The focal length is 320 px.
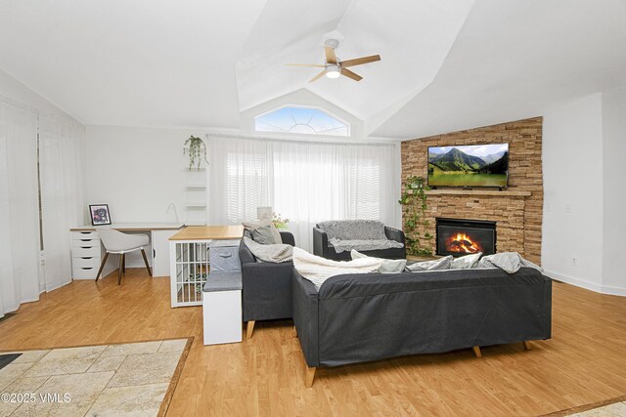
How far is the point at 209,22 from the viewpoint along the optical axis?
9.49ft

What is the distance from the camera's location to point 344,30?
427 cm

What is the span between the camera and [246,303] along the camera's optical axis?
2.87m

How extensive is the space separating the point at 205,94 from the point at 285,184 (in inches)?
92.5

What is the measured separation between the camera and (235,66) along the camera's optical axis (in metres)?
3.67

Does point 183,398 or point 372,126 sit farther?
point 372,126

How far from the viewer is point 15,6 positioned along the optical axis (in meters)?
2.60

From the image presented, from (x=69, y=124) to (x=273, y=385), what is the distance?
4.83 meters

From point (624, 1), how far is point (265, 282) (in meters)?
3.70

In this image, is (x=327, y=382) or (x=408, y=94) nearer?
(x=327, y=382)

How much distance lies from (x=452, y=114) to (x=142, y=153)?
17.1ft

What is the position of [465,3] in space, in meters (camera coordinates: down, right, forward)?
(-1.84, 1.36, 2.83)

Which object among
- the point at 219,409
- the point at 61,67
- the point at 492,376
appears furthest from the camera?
the point at 61,67

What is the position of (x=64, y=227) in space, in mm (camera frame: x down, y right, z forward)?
(262, -3509, 4457)

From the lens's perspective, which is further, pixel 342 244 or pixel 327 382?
pixel 342 244

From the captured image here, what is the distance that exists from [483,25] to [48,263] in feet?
18.9

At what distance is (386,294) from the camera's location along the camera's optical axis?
218 cm

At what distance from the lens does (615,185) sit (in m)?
4.08

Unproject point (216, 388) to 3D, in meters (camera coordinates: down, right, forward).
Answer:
(1.21, -0.65, 2.12)

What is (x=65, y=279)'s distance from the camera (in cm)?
445

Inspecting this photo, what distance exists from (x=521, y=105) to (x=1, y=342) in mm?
6600

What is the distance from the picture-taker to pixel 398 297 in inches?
86.5

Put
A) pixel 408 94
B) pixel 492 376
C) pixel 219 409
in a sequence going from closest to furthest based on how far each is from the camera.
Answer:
pixel 219 409, pixel 492 376, pixel 408 94
